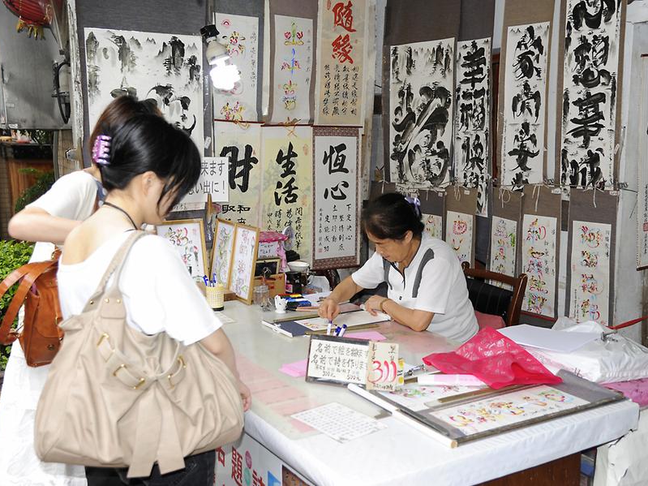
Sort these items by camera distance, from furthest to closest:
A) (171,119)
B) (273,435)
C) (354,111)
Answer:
(354,111)
(171,119)
(273,435)

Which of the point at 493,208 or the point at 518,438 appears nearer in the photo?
the point at 518,438

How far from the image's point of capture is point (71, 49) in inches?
126

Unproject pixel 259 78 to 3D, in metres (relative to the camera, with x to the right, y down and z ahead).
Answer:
(-0.40, -1.03, 3.89)

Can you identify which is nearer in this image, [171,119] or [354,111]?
[171,119]

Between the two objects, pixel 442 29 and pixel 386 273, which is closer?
pixel 386 273

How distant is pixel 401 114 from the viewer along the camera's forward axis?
14.2 ft

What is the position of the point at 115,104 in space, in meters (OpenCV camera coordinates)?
(-0.54, -0.36, 1.62)

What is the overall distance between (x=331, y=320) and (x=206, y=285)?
31.8 inches

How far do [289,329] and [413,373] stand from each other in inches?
29.6

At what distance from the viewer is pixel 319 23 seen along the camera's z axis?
13.4 feet

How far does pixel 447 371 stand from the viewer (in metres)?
2.04

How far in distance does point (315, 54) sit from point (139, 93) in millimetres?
1266

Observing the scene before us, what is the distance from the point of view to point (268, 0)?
12.5ft

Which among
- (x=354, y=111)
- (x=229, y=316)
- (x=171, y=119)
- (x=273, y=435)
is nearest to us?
(x=273, y=435)

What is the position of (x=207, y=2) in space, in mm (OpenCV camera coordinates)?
(-665, -1372, 3555)

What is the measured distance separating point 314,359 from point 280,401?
217mm

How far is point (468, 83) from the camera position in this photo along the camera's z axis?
3849 millimetres

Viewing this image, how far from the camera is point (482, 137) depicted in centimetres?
377

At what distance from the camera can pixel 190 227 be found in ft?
11.5

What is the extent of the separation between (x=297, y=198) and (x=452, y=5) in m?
1.56

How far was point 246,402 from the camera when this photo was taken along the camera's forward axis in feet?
5.75

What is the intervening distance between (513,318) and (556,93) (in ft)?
4.12
